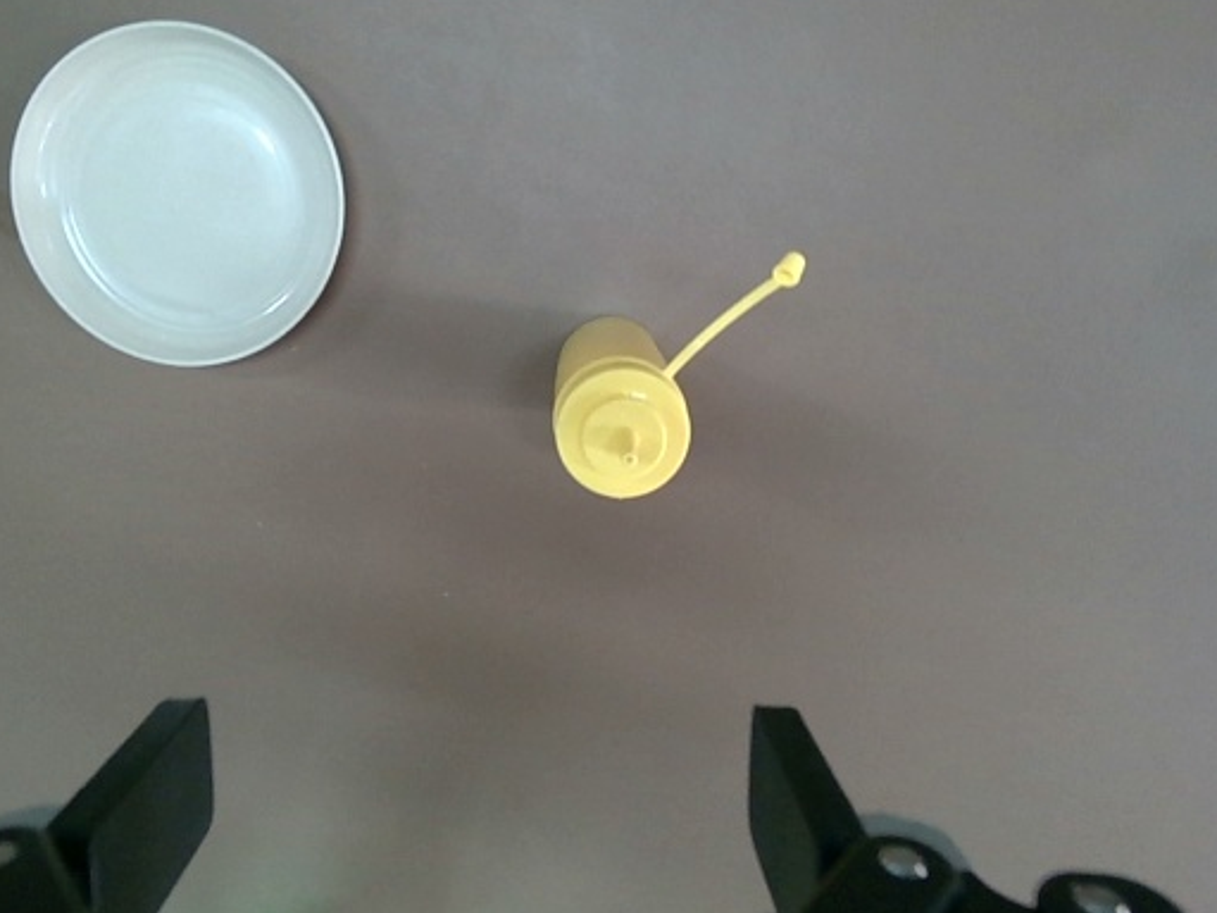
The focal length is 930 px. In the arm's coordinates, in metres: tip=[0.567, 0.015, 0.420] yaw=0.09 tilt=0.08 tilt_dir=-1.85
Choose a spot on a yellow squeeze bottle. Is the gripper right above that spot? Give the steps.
Yellow squeeze bottle: at (620, 401)
Going straight down, the gripper lands at: (544, 358)
Offset right in the picture ≈ 0.038 m
Offset up in the picture ≈ 0.007 m (measured parallel to the ground, though from here the point appears below the landing spot)
Picture right, in the arm's axes = (cos(yaw), sin(yaw)) = (cos(0.09), sin(0.09)) = (0.996, 0.090)
Picture up, in the arm's axes = (-sin(yaw), cos(yaw)) = (-0.090, 0.996)
Move = offset right · picture right + offset up · picture up = 0.038 · (0.996, 0.090) + 0.007 · (-0.090, 0.996) = (0.037, 0.010) m
New position = tip + move = (0.567, 0.015) + (0.037, 0.010) = (0.604, 0.025) m
Distance to move = √(0.037² + 0.010²) = 0.038 m
Lined up (within 0.02 m)? 0.038 ≥ 0.02, so no
